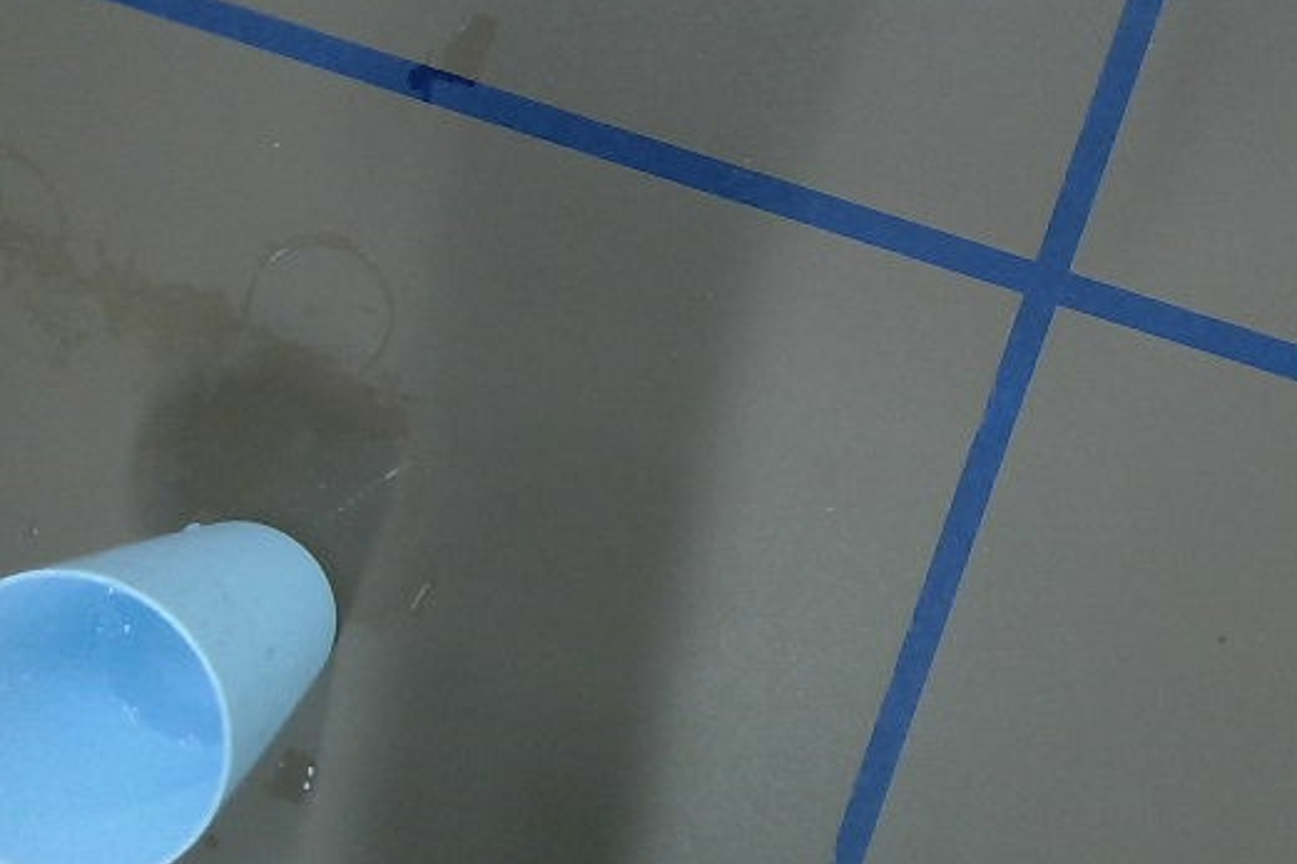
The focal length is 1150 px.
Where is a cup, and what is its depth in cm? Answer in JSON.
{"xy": [158, 658], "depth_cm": 33.4}
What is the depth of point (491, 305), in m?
0.34
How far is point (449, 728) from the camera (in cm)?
34.9
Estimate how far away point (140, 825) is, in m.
0.29
